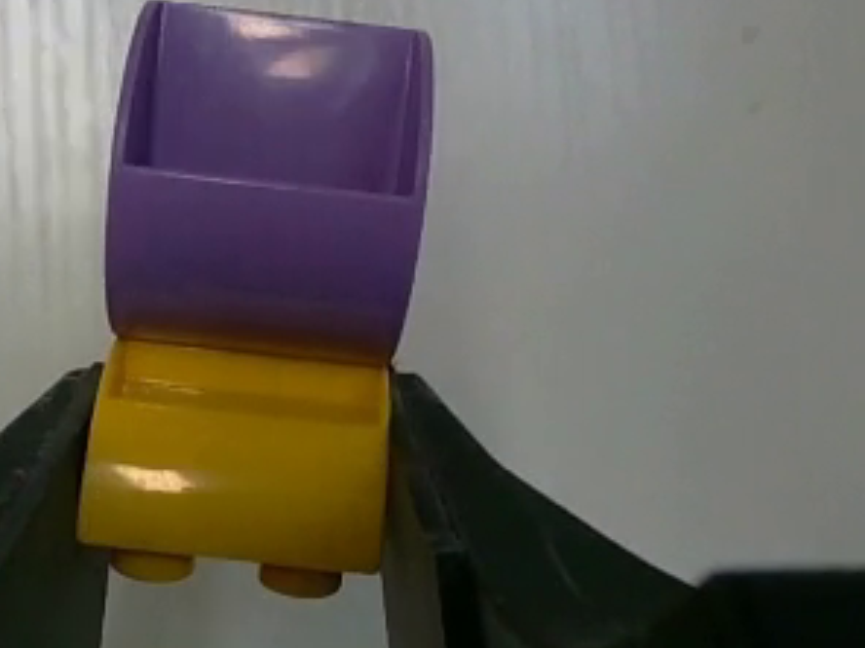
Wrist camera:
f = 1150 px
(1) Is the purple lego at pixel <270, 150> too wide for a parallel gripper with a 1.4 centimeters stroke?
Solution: yep
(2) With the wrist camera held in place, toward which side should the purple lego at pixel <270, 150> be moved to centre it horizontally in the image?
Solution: right
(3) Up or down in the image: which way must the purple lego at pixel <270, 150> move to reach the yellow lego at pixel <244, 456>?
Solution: down
